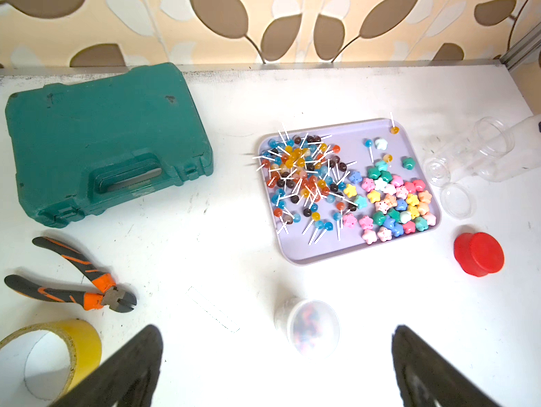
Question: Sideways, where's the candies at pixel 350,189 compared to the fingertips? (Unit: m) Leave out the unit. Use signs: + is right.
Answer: +0.127

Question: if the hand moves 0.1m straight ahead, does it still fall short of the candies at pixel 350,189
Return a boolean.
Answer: true

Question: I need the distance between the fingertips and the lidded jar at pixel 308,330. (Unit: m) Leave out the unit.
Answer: 0.154

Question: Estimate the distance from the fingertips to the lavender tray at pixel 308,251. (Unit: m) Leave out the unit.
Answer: 0.284

